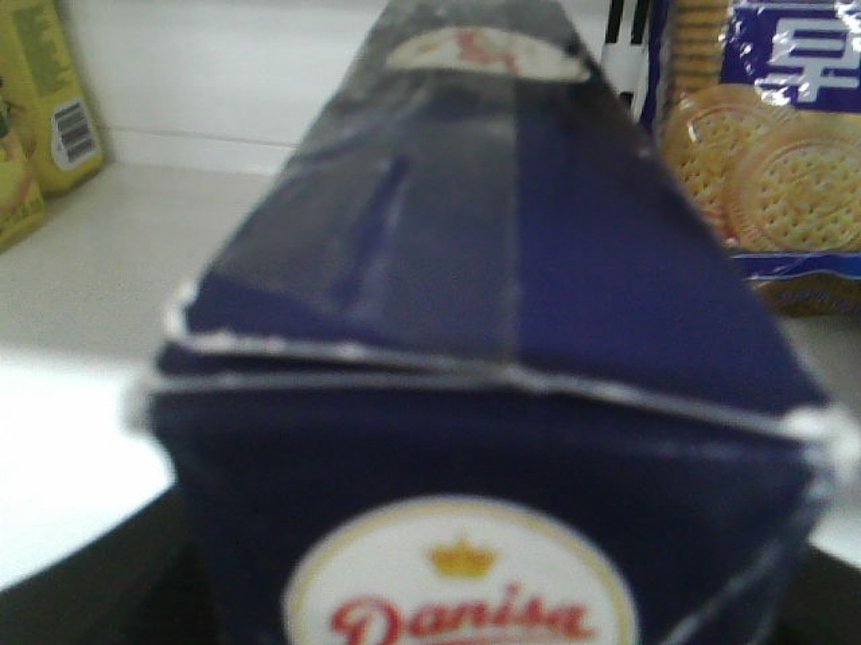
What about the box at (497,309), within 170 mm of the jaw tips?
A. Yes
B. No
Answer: A.
